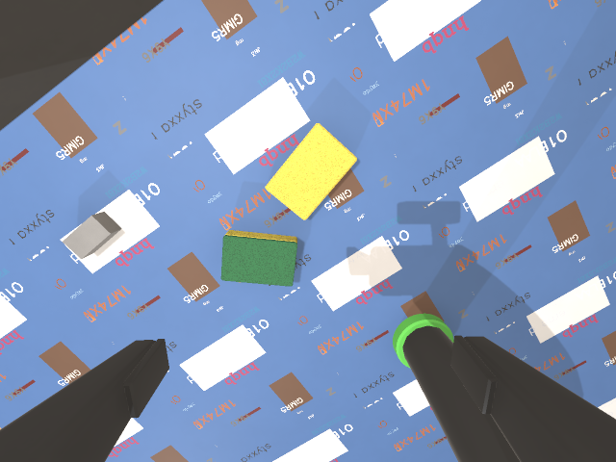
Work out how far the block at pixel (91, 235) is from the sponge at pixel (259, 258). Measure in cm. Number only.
21.4
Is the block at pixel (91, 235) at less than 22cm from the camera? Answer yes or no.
No
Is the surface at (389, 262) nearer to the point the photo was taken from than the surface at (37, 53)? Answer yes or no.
Yes
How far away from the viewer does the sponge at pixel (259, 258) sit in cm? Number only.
39.1
